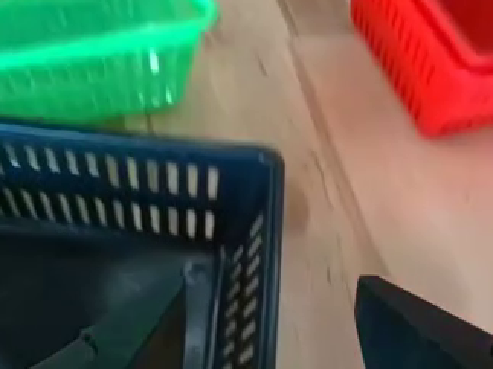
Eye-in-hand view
Query: Would shoving the green basket at pixel (34,26) leftward bring it closer to the middle of the picture?
Result: no
Query: If each half of the frame held a separate inventory, which half's inventory, right or left, would contain the green basket at pixel (34,26)?
Result: left
